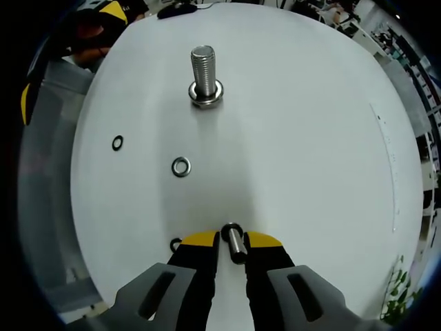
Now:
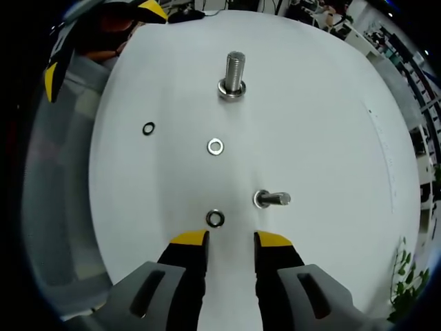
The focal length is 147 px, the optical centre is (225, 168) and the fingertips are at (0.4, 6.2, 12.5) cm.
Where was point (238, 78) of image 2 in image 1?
[210, 79]
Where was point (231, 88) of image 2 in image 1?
[205, 93]
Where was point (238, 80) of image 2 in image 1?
[211, 82]
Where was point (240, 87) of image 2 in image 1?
[215, 91]
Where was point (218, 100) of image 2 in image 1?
[191, 107]
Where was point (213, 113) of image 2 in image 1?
[186, 123]
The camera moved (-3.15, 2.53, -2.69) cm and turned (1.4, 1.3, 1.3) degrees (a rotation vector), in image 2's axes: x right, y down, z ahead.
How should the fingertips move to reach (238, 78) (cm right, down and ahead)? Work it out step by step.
Same point in image 1: (210, 79)
Lens distortion: too large to triangulate
Depth ~ 14.1 cm
Right of the camera ~ 1.4 cm
Down from the camera ~ -10.1 cm
From the fingertips = (right, down, depth) - fingertips = (1.4, -10.1, 14.1) - (0.4, 6.2, 12.5) = (1.0, -16.3, 1.6) cm
Would closing now pinch that exact spot? no
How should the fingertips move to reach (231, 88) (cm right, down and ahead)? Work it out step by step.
Same point in image 1: (205, 93)
Lens distortion: too large to triangulate
Depth ~ 15.6 cm
Right of the camera ~ 0.7 cm
Down from the camera ~ -9.5 cm
From the fingertips = (right, down, depth) - fingertips = (0.7, -9.5, 15.6) - (0.4, 6.2, 12.5) = (0.3, -15.7, 3.1) cm
Would closing now pinch that exact spot? no
